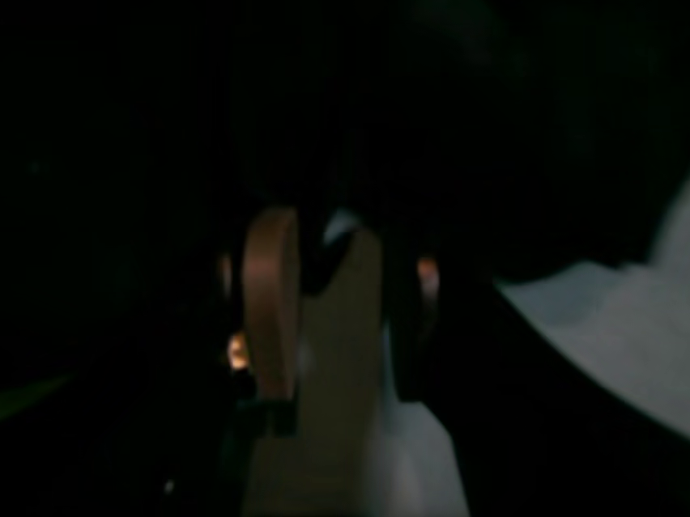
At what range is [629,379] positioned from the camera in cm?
11.1

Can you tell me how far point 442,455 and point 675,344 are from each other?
0.209 feet

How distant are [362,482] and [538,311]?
6.1 cm

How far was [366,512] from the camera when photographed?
0.111 m

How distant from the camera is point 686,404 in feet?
0.357

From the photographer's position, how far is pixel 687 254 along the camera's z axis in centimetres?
10.9

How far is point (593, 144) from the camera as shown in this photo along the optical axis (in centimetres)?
10.6

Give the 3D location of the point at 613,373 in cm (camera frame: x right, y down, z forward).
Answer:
(6.7, 2.9, 11.2)

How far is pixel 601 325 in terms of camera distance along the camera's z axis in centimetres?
11.2

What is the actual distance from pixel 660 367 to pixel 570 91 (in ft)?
0.233

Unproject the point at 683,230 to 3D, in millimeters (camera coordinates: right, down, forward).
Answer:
(82, -7, 109)

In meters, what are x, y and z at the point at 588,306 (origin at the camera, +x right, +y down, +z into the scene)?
(0.061, 0.012, 0.112)

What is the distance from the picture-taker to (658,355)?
11.0 cm

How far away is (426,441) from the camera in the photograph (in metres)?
0.109

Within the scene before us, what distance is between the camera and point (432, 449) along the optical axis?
109 mm

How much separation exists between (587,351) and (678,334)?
0.022 metres

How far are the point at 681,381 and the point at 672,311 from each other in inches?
0.68
